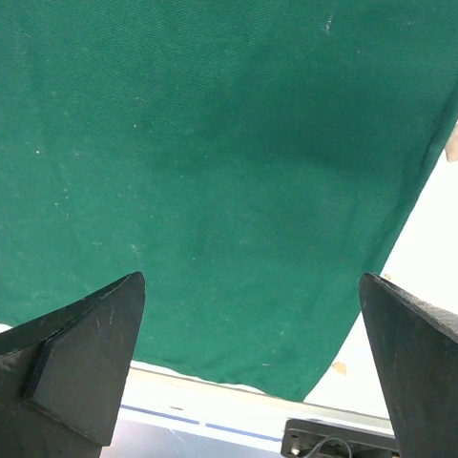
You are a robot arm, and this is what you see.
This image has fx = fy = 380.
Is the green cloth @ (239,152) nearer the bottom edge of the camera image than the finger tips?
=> no
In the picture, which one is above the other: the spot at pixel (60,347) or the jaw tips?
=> the jaw tips
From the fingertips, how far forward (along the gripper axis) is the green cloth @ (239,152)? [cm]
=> 6.1 centimeters
